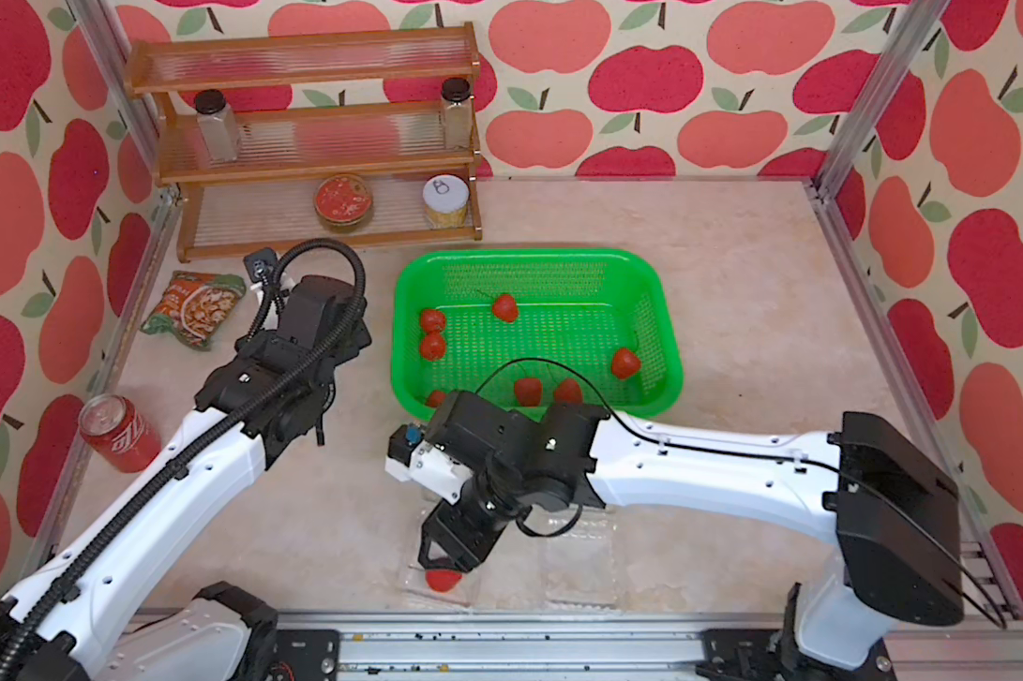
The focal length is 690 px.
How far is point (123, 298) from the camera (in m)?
1.130
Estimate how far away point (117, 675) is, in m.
0.487
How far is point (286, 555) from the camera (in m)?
0.835
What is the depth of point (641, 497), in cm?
54.4
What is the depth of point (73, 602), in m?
0.418
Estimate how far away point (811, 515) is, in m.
0.452
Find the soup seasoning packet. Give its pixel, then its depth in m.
(195, 306), 1.042 m
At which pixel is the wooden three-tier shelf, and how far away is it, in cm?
(316, 139), 118.4 cm
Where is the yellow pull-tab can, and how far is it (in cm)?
(446, 198), 112.5 cm
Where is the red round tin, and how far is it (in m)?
(341, 203), 1.140 m
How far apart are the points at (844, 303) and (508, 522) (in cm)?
71.5
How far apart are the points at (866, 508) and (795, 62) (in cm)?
85.6
